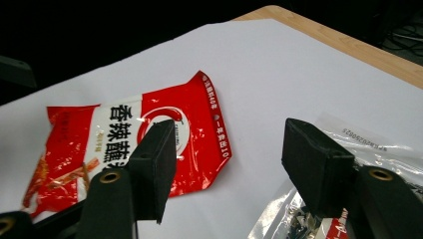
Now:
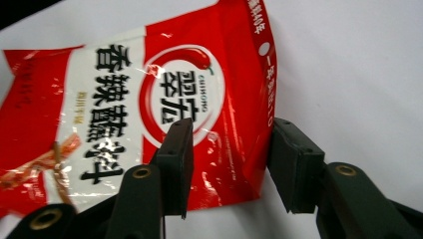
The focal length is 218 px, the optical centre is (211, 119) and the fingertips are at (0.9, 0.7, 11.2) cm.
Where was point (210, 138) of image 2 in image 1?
[180, 158]
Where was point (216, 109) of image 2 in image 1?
[184, 143]
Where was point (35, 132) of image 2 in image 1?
[70, 156]
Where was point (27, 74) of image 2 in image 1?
[65, 121]
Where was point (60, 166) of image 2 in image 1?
[86, 176]
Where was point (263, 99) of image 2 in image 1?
[215, 142]
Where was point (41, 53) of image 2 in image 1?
[73, 108]
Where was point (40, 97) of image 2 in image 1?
[74, 135]
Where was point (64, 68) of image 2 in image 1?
[90, 118]
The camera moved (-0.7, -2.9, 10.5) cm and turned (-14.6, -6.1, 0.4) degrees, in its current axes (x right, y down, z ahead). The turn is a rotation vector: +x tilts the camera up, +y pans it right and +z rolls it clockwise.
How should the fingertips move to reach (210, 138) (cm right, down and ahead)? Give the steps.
Same point in image 1: (180, 158)
Lens distortion: small
Corrected for the turn = (180, 158) rotated by (14.6, 6.1, -0.4) degrees = (204, 102)
Disparity in y = 102 - 138 = -36 px
Pixels from centre = 102 - 119 = -17 px
Depth = (focal length × move down - pixels from centre × move ahead) / disparity = (218 × (-2.9) - (-17) × 10.5) / (-36) = (-632.2 - (-178.5)) / (-36) = -453.7 / (-36) = 12.6 cm
Right of the camera = (x - centre x) × depth / focal length = (210 - 211) × 12.6 / 218 = -0.1 cm
Down from the camera = (y - centre y) × depth / focal length = (138 - 119) × 12.6 / 218 = 1.1 cm
Offset = (right, down, depth) - fingertips = (-0.1, 1.1, 12.6) - (0.9, 0.7, 11.2) = (-1.0, 0.4, 1.4) cm
Between the fingers? maybe
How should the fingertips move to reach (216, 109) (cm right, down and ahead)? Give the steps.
Same point in image 1: (184, 143)
Lens distortion: small
Corrected for the turn = (184, 143) rotated by (14.6, 6.1, -0.4) degrees = (207, 87)
Disparity in y = 87 - 109 = -22 px
Pixels from centre = 87 - 119 = -32 px
Depth = (focal length × move down - pixels from centre × move ahead) / disparity = (218 × (-2.9) - (-32) × 10.5) / (-22) = (-632.2 - (-336)) / (-22) = -296.2 / (-22) = 13.5 cm
Right of the camera = (x - centre x) × depth / focal length = (216 - 211) × 13.5 / 218 = 0.3 cm
Down from the camera = (y - centre y) × depth / focal length = (109 - 119) × 13.5 / 218 = -0.6 cm
Offset = (right, down, depth) - fingertips = (0.3, -0.6, 13.5) - (0.9, 0.7, 11.2) = (-0.6, -1.3, 2.3) cm
Between the fingers? no
